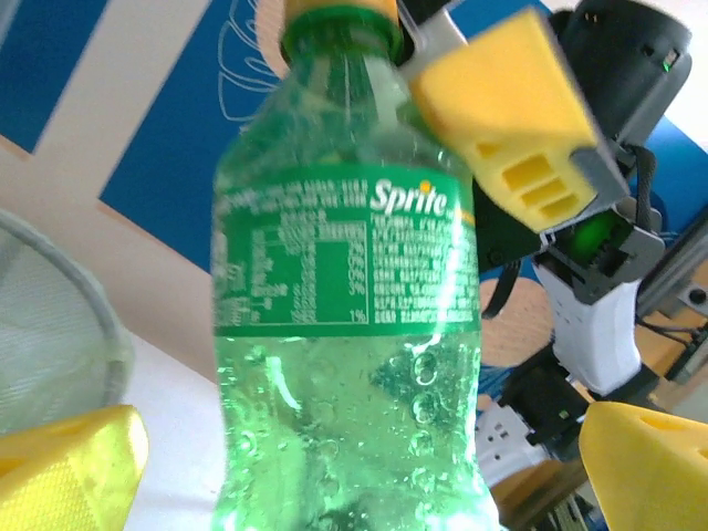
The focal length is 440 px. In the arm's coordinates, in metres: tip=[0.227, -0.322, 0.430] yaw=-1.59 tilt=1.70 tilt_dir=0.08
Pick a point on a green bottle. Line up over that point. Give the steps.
Green bottle: at (347, 326)
Spot straight below the gripper: (361, 426)
Gap right in the image ≈ -0.017 m
Gap up in the image ≈ -0.006 m, ignoring height (the point only appears above the landing spot because of the viewpoint)
Image right, in the arm's axes = (cos(yaw), sin(yaw)) = (cos(-1.59), sin(-1.59)) = (-0.019, -1.000)
Image up, in the arm's axes = (-sin(yaw), cos(yaw)) = (1.000, -0.019)
Move = gap right · image right + gap up · image up = -0.017 · (-0.019, -1.000) + (-0.006) · (1.000, -0.019) = (-0.006, 0.017) m
Target = tip + move = (0.227, -0.322) + (-0.006, 0.017) = (0.221, -0.305) m
Length of the move = √((-0.006)² + 0.017²) = 0.018 m
Lined up already (within 0.02 m)? 0.018 < 0.02, so yes
